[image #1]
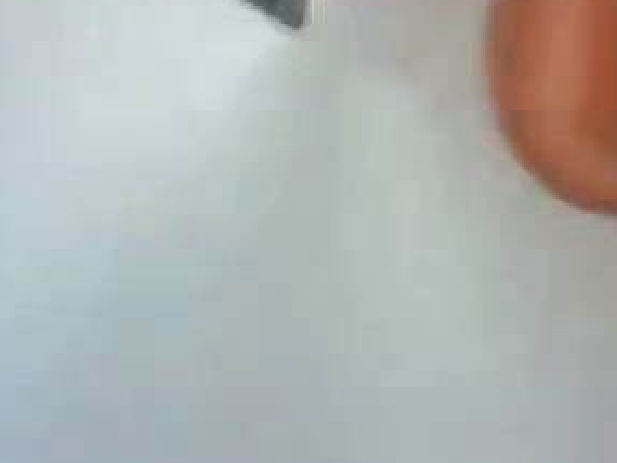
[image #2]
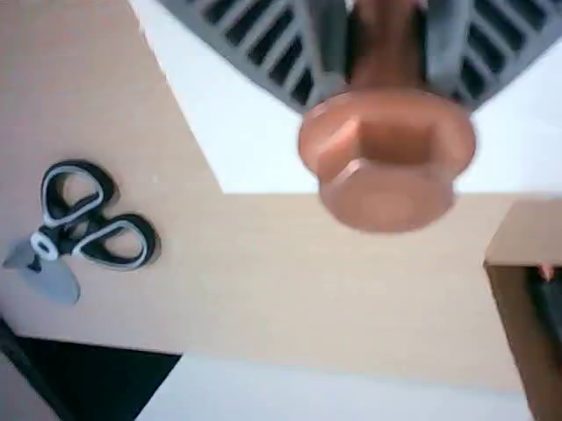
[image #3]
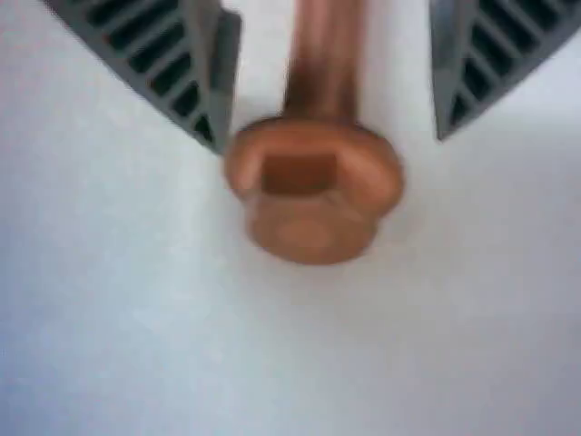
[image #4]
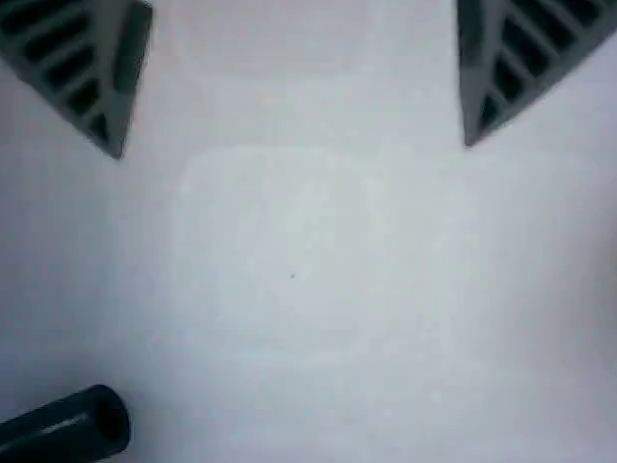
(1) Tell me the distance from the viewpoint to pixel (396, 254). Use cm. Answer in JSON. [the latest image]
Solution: {"value_cm": 24.2}
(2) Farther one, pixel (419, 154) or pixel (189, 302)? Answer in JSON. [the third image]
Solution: {"value": "pixel (189, 302)"}
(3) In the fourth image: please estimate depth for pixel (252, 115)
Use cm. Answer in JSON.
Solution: {"value_cm": 23.0}
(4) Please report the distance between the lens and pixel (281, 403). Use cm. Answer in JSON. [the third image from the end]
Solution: {"value_cm": 40.6}
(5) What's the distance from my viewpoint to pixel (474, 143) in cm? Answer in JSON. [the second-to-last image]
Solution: {"value_cm": 9.9}
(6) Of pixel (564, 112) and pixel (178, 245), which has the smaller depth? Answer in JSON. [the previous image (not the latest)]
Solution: {"value": "pixel (564, 112)"}
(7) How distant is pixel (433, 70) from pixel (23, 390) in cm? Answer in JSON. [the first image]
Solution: {"value_cm": 6.3}
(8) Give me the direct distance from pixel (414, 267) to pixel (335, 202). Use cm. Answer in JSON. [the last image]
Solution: {"value_cm": 5.4}
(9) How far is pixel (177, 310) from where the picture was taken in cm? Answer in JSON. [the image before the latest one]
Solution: {"value_cm": 13.2}
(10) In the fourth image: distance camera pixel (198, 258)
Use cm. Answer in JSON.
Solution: {"value_cm": 22.5}
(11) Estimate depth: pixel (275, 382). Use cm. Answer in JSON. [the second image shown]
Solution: {"value_cm": 41.7}
